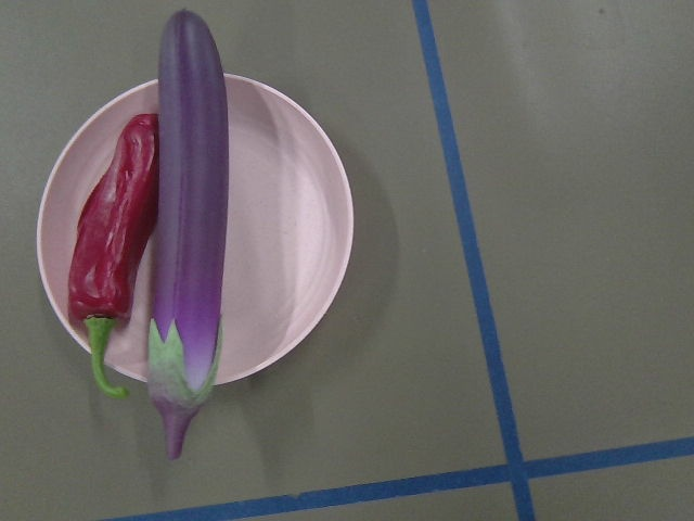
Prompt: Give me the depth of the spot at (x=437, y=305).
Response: Looks like 0.320 metres.

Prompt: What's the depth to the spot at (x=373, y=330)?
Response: It's about 0.320 metres away.

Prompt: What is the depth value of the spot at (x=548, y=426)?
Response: About 0.303 metres from the camera.

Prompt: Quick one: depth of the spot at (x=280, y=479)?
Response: 0.311 metres or so.

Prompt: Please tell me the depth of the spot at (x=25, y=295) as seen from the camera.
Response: It's 0.344 metres away.

